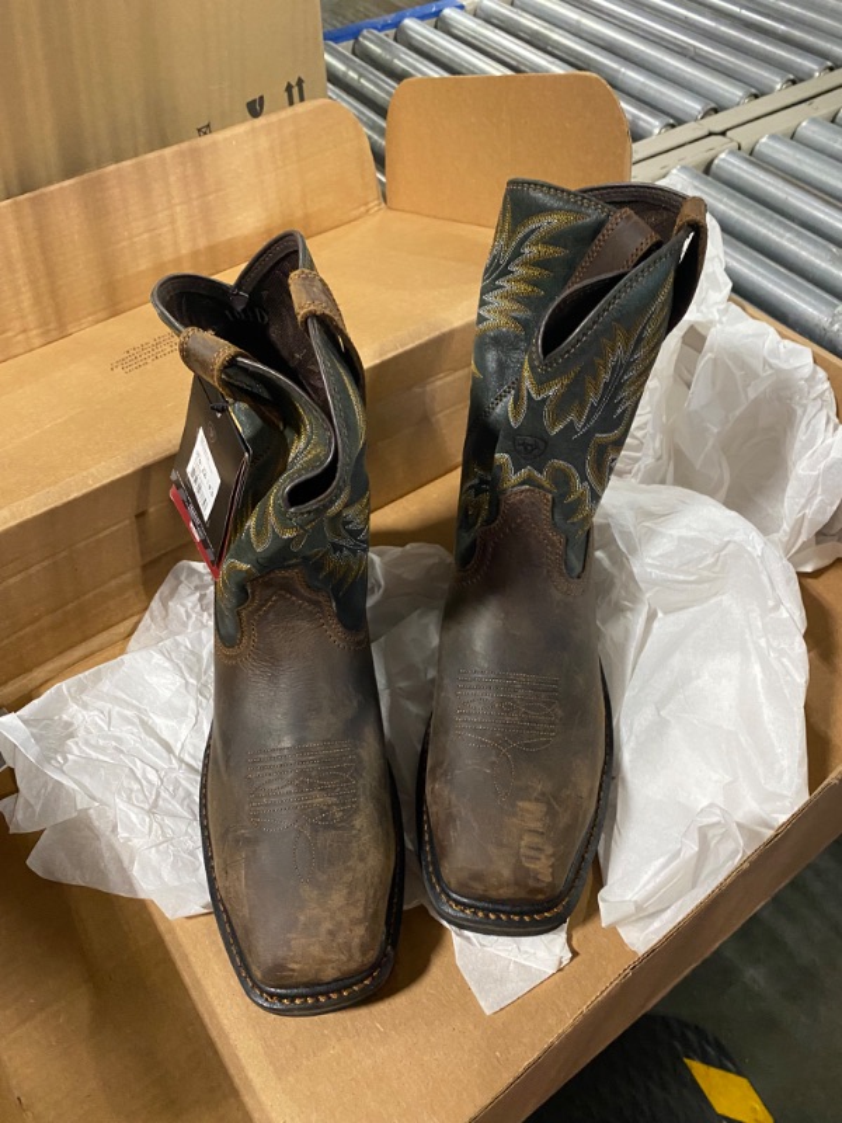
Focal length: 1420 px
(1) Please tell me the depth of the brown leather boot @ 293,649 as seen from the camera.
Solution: It's roughly 73.4 centimeters from the lens.
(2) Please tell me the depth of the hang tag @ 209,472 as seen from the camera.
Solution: It's roughly 76.5 centimeters from the lens.
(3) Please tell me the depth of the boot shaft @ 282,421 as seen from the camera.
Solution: It's roughly 73.4 centimeters from the lens.
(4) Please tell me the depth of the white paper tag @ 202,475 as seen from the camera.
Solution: It's roughly 77.3 centimeters from the lens.
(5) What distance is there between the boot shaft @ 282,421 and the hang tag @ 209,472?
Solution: Close to 5.8 centimeters.
